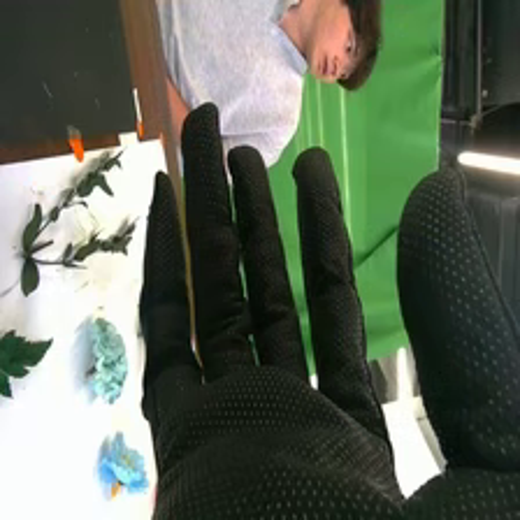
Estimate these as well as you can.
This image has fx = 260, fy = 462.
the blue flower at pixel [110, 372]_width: 2.7 cm.
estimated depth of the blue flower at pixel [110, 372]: 23.4 cm.
